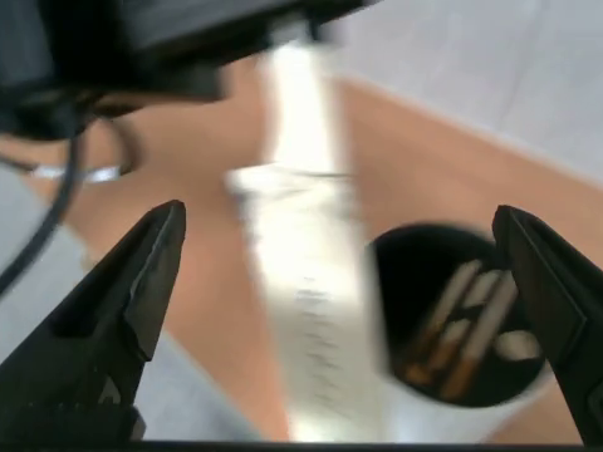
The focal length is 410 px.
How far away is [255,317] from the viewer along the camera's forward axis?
0.514 meters

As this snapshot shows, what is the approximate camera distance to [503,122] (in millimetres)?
654

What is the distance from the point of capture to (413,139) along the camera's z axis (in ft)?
2.449

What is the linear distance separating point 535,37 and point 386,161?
11.21 inches

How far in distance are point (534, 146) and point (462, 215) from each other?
168 millimetres

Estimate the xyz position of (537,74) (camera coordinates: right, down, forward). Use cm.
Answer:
(33.6, -21.6, 57.1)

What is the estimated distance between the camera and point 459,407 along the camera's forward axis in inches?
9.41

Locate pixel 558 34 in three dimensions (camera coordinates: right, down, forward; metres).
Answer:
(0.337, -0.252, 0.523)

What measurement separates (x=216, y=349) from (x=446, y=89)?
55.3cm

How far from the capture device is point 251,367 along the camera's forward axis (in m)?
0.468

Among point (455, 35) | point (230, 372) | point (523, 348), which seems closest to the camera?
point (523, 348)

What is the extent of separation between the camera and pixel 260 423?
42.2 centimetres

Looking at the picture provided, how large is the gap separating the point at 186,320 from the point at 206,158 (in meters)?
0.342

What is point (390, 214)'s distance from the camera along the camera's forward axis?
63.2 cm

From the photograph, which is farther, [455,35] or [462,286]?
[455,35]

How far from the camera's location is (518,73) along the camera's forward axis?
0.590m

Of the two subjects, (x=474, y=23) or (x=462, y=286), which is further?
(x=474, y=23)

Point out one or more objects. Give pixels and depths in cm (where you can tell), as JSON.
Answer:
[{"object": "knife", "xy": [314, 301]}, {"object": "holder", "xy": [452, 333], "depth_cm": 27.1}]
